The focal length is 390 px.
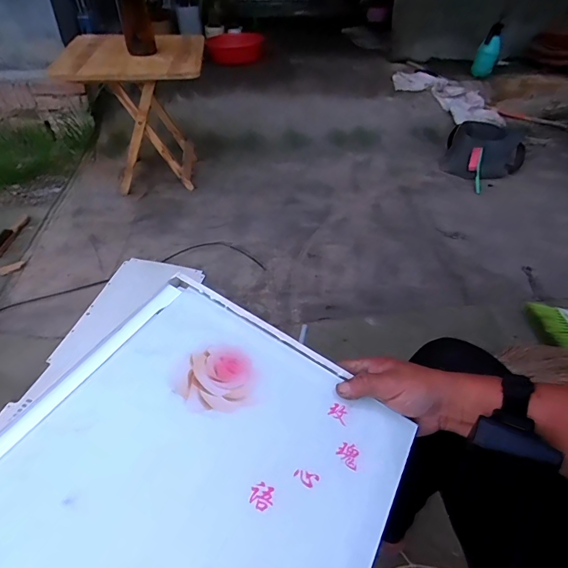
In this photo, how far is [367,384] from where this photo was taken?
393 mm

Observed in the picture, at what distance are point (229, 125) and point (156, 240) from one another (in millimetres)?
973

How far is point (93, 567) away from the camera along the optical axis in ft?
0.92

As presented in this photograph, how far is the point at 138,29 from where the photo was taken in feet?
4.29

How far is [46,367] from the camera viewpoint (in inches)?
40.35

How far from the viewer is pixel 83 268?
4.313ft

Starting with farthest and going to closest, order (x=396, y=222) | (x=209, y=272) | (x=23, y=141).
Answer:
(x=23, y=141) → (x=396, y=222) → (x=209, y=272)

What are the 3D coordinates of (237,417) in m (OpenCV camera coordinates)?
(-0.043, 0.126, 0.371)

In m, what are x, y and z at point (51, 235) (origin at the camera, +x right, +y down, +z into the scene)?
(-0.837, -0.173, 1.417)

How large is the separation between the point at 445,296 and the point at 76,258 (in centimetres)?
122.1

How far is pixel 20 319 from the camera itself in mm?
1145

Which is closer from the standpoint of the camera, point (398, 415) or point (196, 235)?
point (398, 415)

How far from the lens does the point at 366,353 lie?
1.09 meters

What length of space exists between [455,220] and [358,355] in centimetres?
73.2

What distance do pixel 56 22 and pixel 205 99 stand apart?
2.262ft

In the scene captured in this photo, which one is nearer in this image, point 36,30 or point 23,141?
point 36,30

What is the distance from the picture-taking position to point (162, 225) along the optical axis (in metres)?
1.51

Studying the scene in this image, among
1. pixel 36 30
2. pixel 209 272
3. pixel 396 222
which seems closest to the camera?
pixel 209 272

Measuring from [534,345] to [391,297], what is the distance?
384 millimetres

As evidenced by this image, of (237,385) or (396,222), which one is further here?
(396,222)

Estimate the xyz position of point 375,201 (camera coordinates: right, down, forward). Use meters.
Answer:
(0.378, -0.343, 1.624)

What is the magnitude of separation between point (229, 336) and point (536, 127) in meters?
2.01

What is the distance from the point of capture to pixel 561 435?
0.35 m
